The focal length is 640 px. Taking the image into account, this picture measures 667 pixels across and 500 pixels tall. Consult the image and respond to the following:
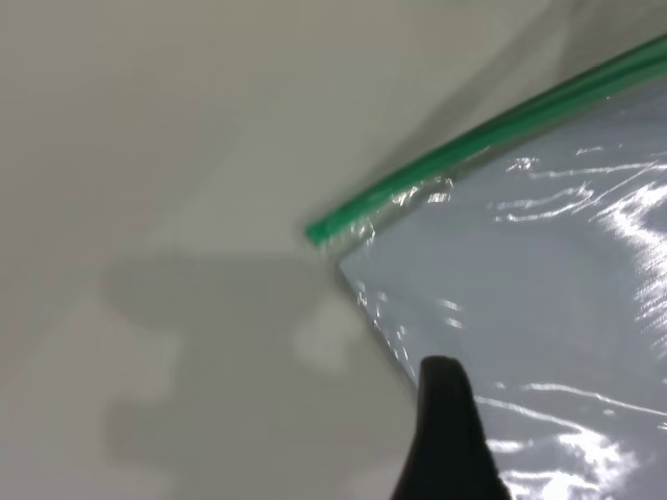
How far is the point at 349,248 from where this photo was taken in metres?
0.308

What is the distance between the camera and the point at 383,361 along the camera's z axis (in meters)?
0.307

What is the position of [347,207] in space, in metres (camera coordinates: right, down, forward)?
(0.003, -0.024, 0.309)

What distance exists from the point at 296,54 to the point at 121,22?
0.082 metres

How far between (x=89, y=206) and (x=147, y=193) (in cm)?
2.6

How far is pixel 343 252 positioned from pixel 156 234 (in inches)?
3.44

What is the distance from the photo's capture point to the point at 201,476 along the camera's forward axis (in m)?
0.293

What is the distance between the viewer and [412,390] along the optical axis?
30.9 centimetres

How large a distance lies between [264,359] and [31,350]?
102 millimetres

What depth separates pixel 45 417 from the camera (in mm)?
285

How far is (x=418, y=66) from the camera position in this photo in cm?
31.8

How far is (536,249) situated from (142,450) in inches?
8.27

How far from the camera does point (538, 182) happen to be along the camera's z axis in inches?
12.64

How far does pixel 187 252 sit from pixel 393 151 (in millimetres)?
110

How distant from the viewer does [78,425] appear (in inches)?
11.29

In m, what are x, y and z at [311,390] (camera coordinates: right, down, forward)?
(-0.014, 0.063, 0.302)

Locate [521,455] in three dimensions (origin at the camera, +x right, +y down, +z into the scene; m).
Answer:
(0.088, 0.097, 0.314)

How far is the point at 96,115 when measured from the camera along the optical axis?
296mm
